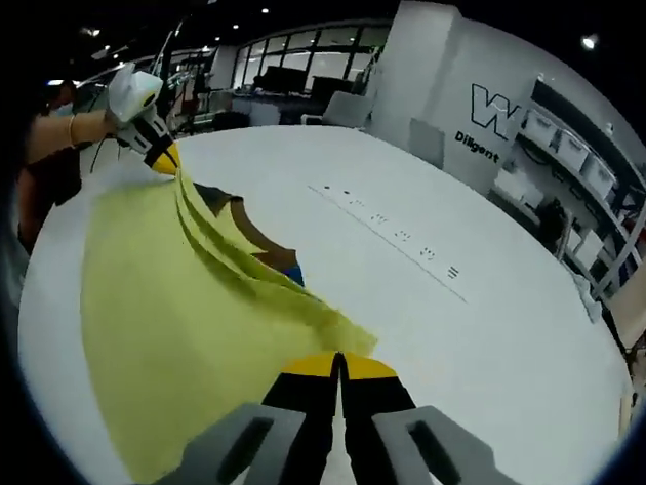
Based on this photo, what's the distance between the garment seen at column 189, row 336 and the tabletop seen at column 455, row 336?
Roughly 227 millimeters.
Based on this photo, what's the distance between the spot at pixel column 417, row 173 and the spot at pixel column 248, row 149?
Roughly 451 millimeters.
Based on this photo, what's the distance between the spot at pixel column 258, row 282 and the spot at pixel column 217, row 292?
Roughly 35 millimeters.
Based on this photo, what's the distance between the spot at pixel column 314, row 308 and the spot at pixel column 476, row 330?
Roughly 173 millimeters.
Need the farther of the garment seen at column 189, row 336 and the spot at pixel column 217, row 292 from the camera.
The more distant is the spot at pixel column 217, row 292.
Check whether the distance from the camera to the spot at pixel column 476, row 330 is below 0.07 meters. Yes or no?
No.
